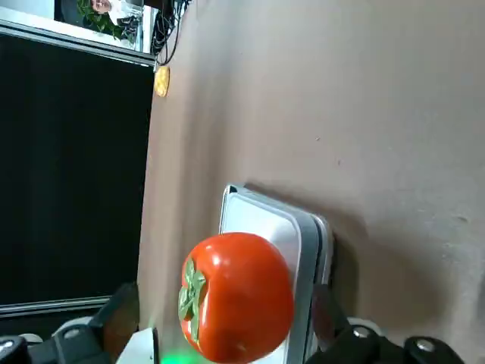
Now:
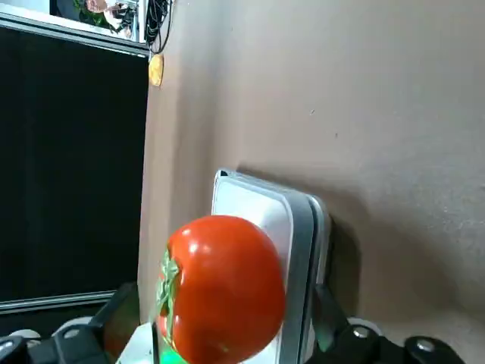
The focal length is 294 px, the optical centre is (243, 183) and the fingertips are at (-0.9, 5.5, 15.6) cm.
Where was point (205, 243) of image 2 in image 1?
[226, 257]
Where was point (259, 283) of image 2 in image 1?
[272, 293]
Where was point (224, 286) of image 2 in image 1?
[242, 294]
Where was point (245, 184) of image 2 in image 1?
[255, 202]
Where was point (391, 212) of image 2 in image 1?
[386, 234]
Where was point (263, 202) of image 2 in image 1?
[273, 219]
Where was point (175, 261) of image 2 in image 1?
[201, 272]
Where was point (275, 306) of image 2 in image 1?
[285, 312]
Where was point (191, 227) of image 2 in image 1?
[213, 243]
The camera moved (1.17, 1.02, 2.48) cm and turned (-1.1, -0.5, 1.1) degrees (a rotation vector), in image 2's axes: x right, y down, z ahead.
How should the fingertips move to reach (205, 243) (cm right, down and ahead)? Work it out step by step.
Match in image 1: (226, 257)
Lens distortion: small
Corrected for the turn = (226, 257) rotated by (1.1, 0.5, -1.1) degrees = (230, 251)
Shift in x = 230 - 205 = 25 px
Pixels from centre = 230 - 243 = -13 px
Depth = (focal length × move right - pixels from centre × move ahead) / shift = (294 × 1.17 - (-13) × 2.48) / 25 = (343.98 - (-32.24)) / 25 = 376.22 / 25 = 15.0 cm
Right of the camera = (x - centre x) × depth / focal length = (205 - 243) × 15.0 / 294 = -1.9 cm
Down from the camera = (y - centre y) × depth / focal length = (243 - 183) × 15.0 / 294 = 3.1 cm
From the fingertips = (right, down, depth) - fingertips = (-1.9, 3.1, 15.0) - (-0.9, 5.5, 15.6) = (-1.0, -2.4, -0.6) cm
Would the fingertips close on that exact spot? no
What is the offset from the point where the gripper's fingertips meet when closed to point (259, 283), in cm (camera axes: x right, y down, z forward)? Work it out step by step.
Match in image 1: (272, 293)
Lens distortion: small
Corrected for the turn = (272, 293) rotated by (1.1, 0.5, -1.1) degrees = (276, 286)
Shift in x = 276 - 259 = 17 px
Pixels from centre = 276 - 243 = 33 px
Depth = (focal length × move right - pixels from centre × move ahead) / shift = (294 × 1.17 - 33 × 2.48) / 17 = (343.98 - 81.84) / 17 = 262.14 / 17 = 15.4 cm
Right of the camera = (x - centre x) × depth / focal length = (259 - 243) × 15.4 / 294 = 0.8 cm
Down from the camera = (y - centre y) × depth / focal length = (283 - 183) × 15.4 / 294 = 5.2 cm
From the fingertips = (right, down, depth) - fingertips = (0.8, 5.2, 15.4) - (-0.9, 5.5, 15.6) = (1.7, -0.3, -0.2) cm
Would the fingertips close on that exact spot? yes
